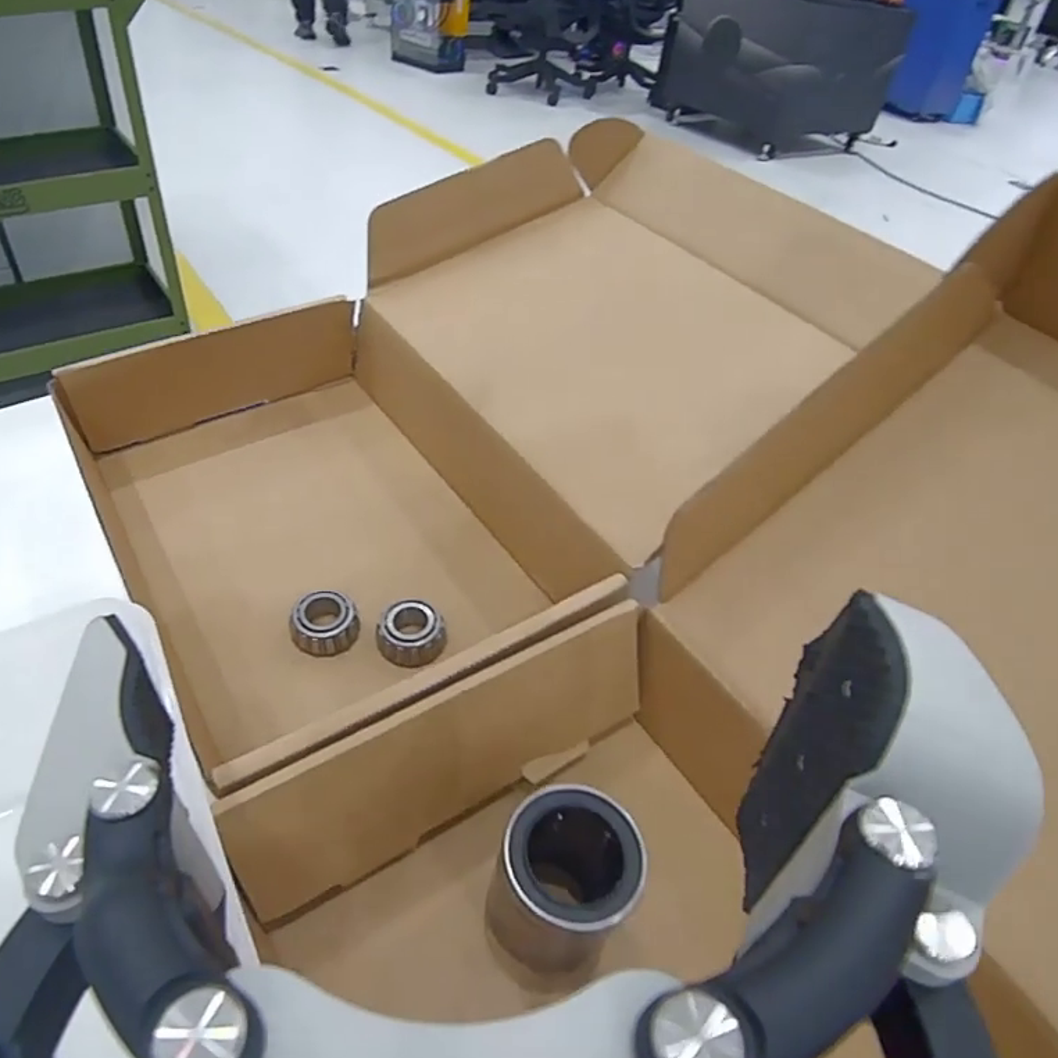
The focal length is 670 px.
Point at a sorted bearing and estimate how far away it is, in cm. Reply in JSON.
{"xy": [411, 629], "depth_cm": 37.0}
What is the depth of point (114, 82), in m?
1.184
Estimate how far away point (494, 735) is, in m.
0.290
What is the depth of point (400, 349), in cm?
45.3
